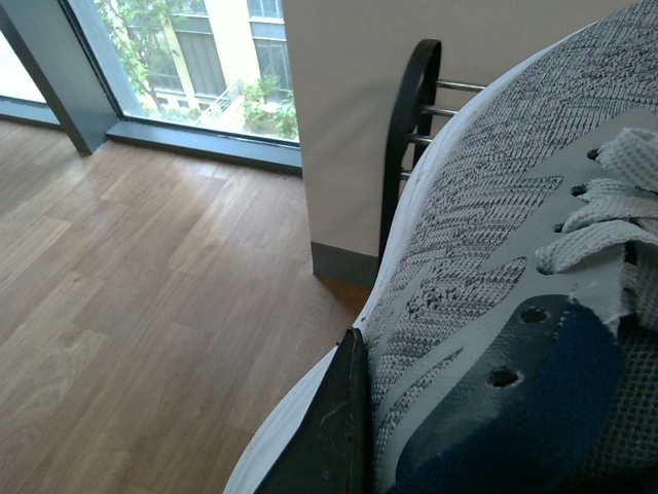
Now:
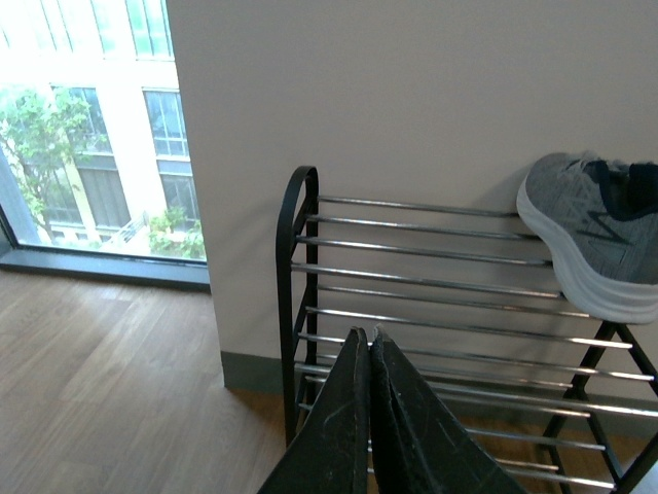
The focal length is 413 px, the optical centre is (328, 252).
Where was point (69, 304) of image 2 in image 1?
[171, 178]
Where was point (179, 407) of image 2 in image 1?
[270, 288]
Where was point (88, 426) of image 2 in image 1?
[192, 295]
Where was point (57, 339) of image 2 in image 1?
[162, 211]
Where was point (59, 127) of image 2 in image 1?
out of view
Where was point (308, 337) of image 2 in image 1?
hidden
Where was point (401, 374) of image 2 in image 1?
on the gripper
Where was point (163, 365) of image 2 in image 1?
[256, 246]
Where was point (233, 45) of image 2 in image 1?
out of view
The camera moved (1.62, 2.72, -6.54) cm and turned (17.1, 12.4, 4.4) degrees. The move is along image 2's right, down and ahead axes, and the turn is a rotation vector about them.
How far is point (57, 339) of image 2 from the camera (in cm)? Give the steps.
In image 1: (162, 211)
Lens distortion: small
Corrected for the turn = (162, 211) rotated by (-17.1, -12.4, -4.4) degrees = (43, 357)
Disparity in y = 357 - 339 = 18 px
Pixels from centre = 357 - 252 = 105 px
Depth = (focal length * move down - pixels from centre * move ahead) / disparity = (413 * 2.72 - 105 * (-6.54)) / 18 = (1123.36 - (-686.7)) / 18 = 1810.06 / 18 = 100.6 cm
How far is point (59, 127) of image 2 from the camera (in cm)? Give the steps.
In image 1: out of view, so can't triangulate
Depth by eye: about 117.7 cm
